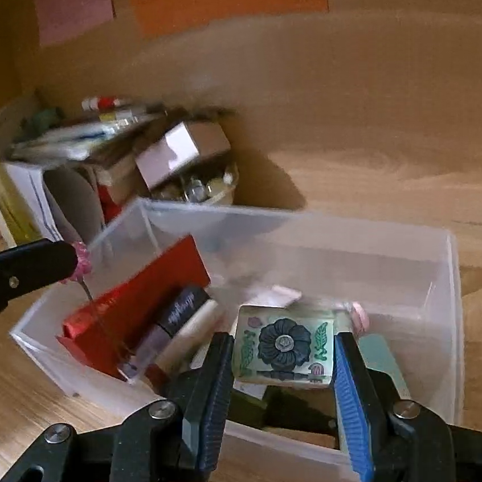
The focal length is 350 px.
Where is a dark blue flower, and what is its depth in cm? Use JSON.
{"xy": [284, 342], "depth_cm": 12.1}
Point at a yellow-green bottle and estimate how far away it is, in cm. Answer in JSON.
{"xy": [12, 206], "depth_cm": 30.3}
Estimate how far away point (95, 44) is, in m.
0.329
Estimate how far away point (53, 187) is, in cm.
27.7
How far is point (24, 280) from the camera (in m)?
0.125
